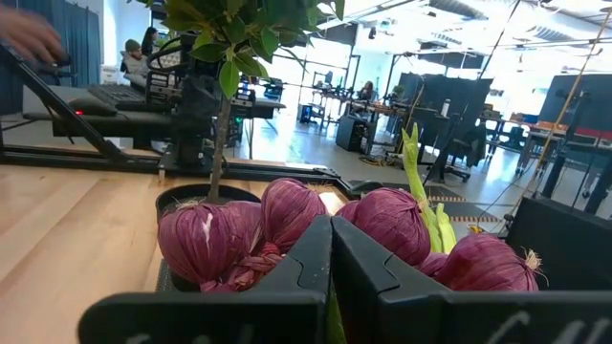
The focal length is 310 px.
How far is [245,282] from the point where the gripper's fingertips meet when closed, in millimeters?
79

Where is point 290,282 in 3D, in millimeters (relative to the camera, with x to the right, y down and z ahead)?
(-3, 21, 60)

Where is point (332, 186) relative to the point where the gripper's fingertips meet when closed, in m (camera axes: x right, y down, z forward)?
(0.063, 0.014, 0.692)

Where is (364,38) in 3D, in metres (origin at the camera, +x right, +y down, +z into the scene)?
(1.084, -2.419, 5.471)

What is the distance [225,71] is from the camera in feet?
0.970

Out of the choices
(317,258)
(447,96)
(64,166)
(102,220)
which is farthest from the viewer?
(447,96)

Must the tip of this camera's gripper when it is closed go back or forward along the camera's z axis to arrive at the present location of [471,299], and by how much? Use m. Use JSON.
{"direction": "back", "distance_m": 0.075}

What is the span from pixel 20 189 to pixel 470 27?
5.990 m

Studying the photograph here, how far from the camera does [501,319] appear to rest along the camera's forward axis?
0.114ft

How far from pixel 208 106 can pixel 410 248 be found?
0.468m

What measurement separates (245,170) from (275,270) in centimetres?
72.6

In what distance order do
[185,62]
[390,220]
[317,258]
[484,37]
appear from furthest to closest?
[484,37] → [185,62] → [390,220] → [317,258]

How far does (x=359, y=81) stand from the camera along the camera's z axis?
534.4 cm

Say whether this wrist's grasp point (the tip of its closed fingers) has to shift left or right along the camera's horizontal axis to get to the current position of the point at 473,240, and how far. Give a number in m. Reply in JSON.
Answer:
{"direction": "right", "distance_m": 0.083}

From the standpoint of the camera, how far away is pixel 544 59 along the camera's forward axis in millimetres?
4650

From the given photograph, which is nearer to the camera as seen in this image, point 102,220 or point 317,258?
point 317,258

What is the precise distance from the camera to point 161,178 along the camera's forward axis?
25.07 inches

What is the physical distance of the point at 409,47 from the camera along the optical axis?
214.02 inches

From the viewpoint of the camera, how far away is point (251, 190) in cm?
68.9

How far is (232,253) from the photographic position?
170mm

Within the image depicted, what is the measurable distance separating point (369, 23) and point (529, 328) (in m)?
6.117

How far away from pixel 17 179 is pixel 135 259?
33.7 cm

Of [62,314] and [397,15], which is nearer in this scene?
[62,314]

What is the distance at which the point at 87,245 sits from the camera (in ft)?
1.298

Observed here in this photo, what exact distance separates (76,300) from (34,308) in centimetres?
3.1

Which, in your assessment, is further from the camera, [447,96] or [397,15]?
[397,15]

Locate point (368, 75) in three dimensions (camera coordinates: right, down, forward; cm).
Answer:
(112.2, -172.5, 534.1)
